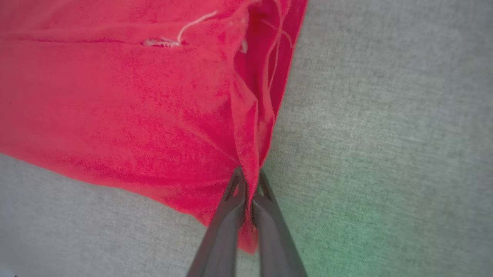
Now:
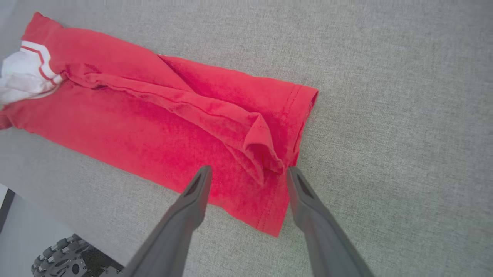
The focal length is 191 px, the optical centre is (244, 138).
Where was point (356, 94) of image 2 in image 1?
[370, 124]
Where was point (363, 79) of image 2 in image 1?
[383, 94]
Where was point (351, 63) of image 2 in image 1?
[363, 62]
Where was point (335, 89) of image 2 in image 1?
[333, 114]
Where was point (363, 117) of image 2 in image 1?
[380, 167]
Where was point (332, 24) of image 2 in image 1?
out of view
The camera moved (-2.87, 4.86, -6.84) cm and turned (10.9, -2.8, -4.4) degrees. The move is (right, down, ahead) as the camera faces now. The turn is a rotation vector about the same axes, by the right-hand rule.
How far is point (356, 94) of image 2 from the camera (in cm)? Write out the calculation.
In image 1: (370, 124)
Lens distortion: small
Corrected for the turn = (370, 124) rotated by (-10.9, 2.8, 4.4) degrees = (384, 171)
Parallax in y = 171 − 94 = 77 px
Pixels from centre = 171 − 138 = 33 px
Depth = (focal length × move down − pixels from centre × move ahead) ÷ parallax = (191 × 4.86 − 33 × (-6.84)) ÷ 77 = (928.26 − (-225.72)) ÷ 77 = 1153.98 ÷ 77 = 15.0 cm
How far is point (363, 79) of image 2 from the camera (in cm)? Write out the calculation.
In image 1: (383, 94)
Lens distortion: small
Corrected for the turn = (383, 94) rotated by (-10.9, 2.8, 4.4) degrees = (396, 141)
Parallax in y = 141 − 79 = 62 px
Pixels from centre = 141 − 138 = 3 px
Depth = (focal length × move down − pixels from centre × move ahead) ÷ parallax = (191 × 4.86 − 3 × (-6.84)) ÷ 62 = (928.26 − (-20.52)) ÷ 62 = 948.78 ÷ 62 = 15.3 cm
